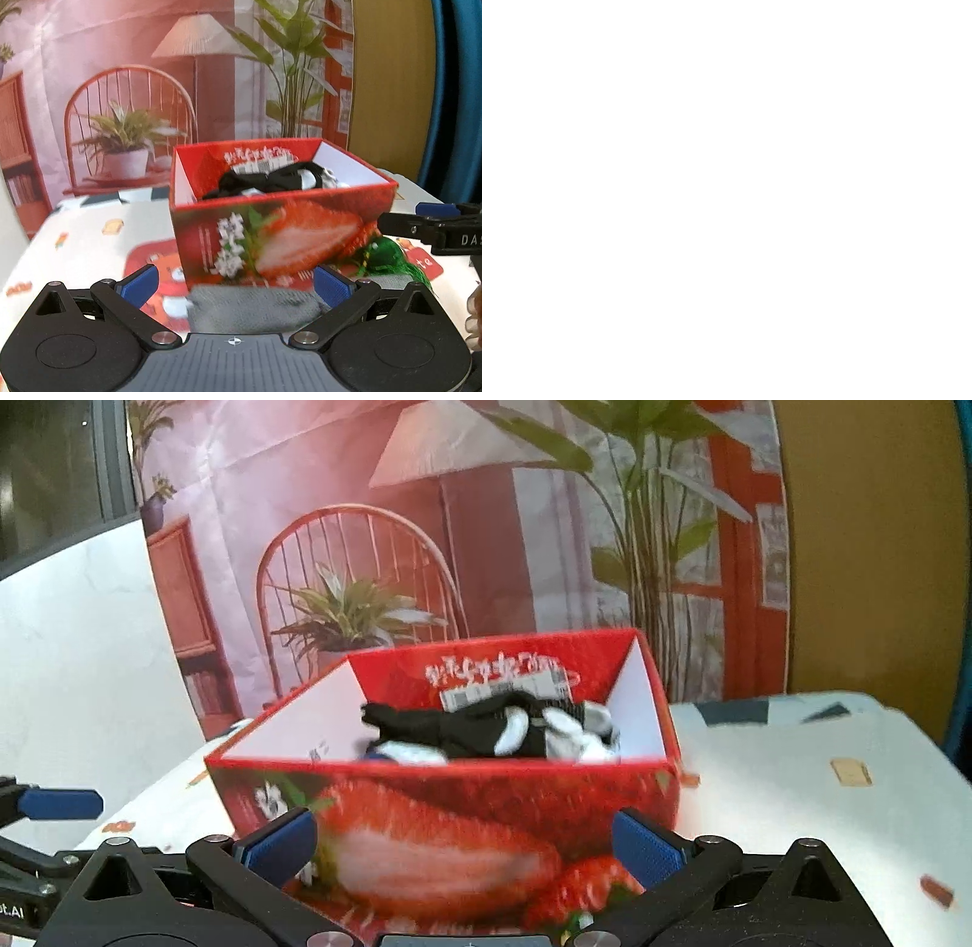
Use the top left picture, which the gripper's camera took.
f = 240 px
estimated depth of the box near (x=281, y=237): 10.4 inches.
line length the box near (x=281, y=237) to the grey sock near (x=253, y=309): 3.4 inches.
Euclidean the spot at pixel (x=47, y=93)–the spot at pixel (x=390, y=82): 40.7 inches.
camera depth of the grey sock near (x=253, y=309): 9.0 inches.
